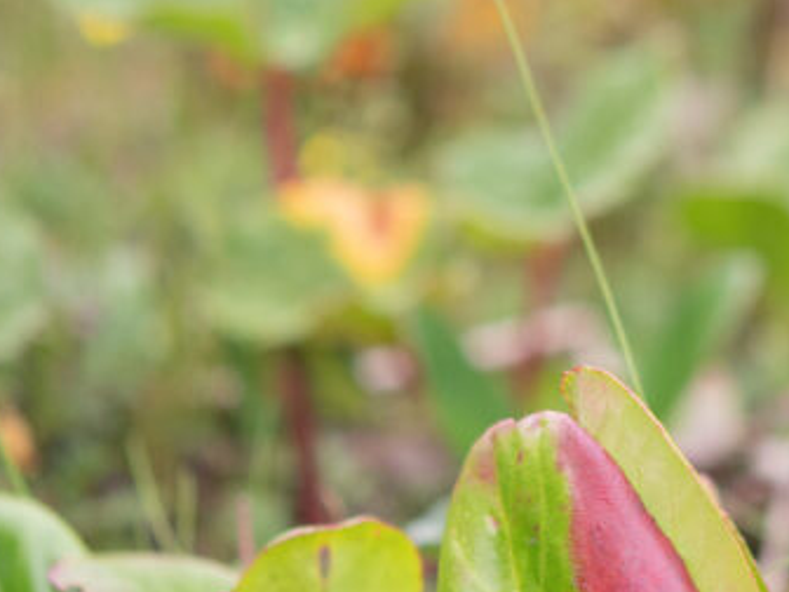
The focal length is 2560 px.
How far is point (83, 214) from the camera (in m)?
0.40
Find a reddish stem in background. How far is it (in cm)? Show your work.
Position in the image: (292, 355)
Edge pixels: (273, 69), (306, 518)
Span in pixels = √((306 − 273)² + (518 − 69)²) = 450 px
Actual span ≈ 6.1 cm
Depth = focal length × actual span ÷ span in pixels = 2560 × 6.1 ÷ 450 = 34.7 cm
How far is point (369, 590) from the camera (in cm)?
24.4
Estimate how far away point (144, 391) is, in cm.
34.8
